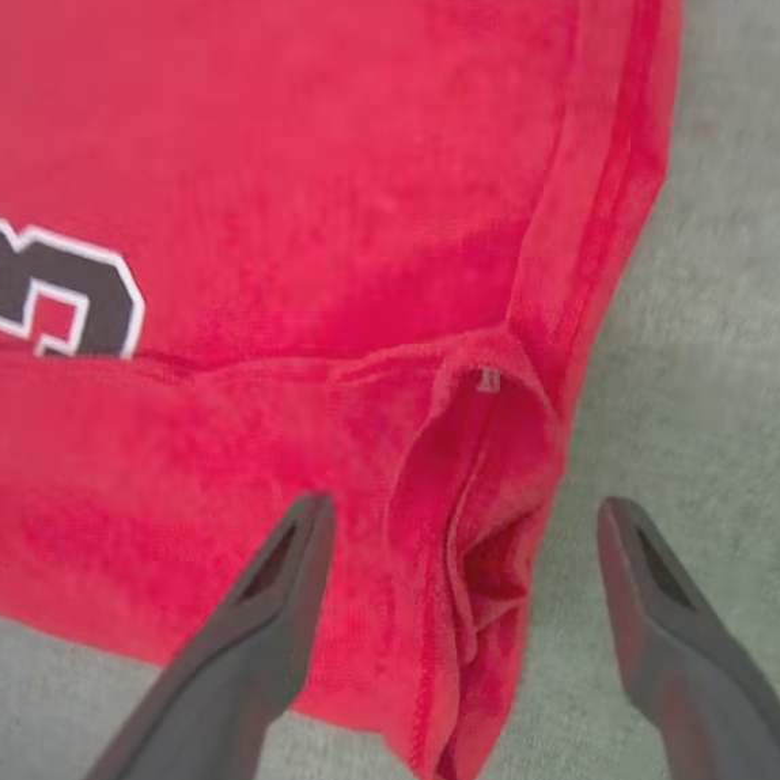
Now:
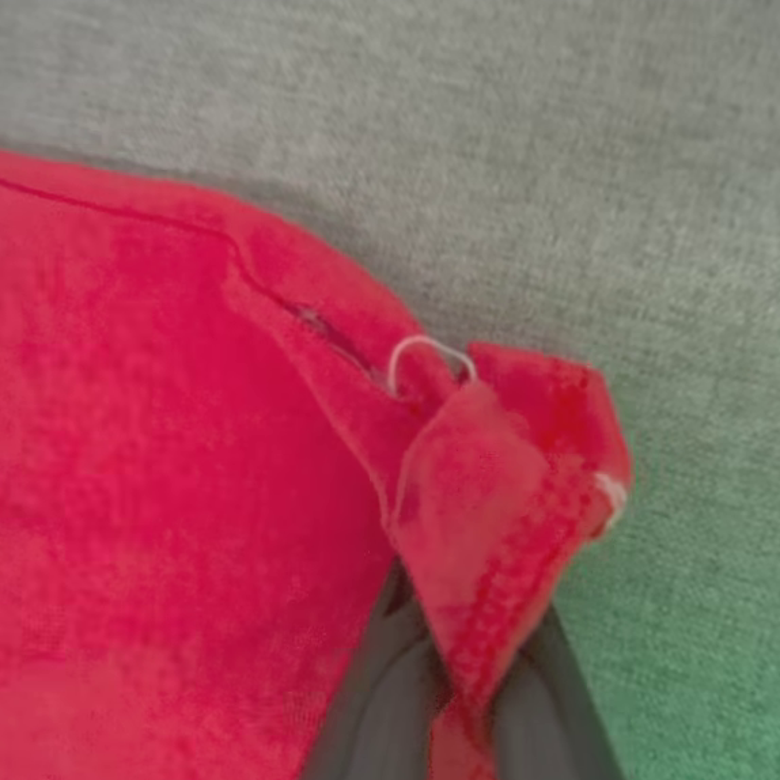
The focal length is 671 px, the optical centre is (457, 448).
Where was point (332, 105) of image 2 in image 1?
out of view
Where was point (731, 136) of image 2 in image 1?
out of view
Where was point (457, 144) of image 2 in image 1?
out of view
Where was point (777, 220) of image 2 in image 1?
out of view
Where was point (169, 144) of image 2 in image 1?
out of view
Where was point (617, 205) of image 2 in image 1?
out of view
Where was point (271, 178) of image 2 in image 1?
out of view
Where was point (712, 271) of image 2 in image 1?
out of view
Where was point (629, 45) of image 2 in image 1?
out of view
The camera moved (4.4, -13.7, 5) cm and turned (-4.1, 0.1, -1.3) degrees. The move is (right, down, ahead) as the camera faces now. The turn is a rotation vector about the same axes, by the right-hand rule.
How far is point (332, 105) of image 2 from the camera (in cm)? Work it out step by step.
Same point in image 1: out of view, so can't triangulate
Depth ≈ 10.6 cm
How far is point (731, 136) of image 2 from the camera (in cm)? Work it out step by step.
Same point in image 1: out of view, so can't triangulate
Depth ≈ 9.7 cm
